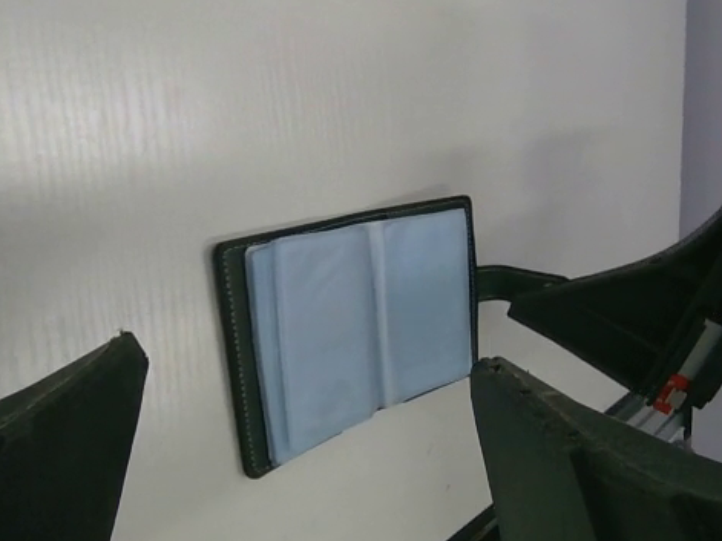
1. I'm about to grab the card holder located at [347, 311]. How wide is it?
Just about 10 centimeters.
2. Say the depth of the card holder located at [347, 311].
Its depth is about 28 centimeters.
